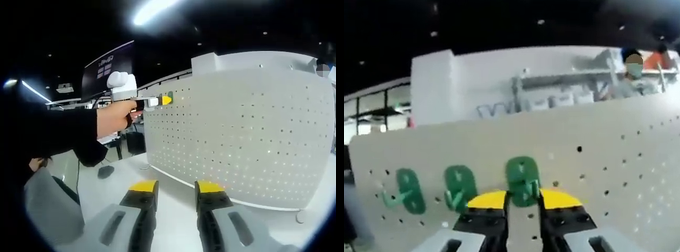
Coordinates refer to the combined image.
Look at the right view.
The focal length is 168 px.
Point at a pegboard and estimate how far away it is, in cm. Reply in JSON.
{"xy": [636, 171], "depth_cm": 14.3}
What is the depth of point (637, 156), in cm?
14.5
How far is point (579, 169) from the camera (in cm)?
13.6
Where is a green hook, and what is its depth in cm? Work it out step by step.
Pixel: (523, 179)
Opposite edges: (507, 183), (539, 179)
Span in the image = sqrt((539 - 507)^2 + (183 - 179)^2) = 32 px
Actual span: about 2.6 cm
Depth = focal length * actual span / span in the image = 168 * 2.6 / 32 = 13.7 cm
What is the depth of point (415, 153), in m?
0.120
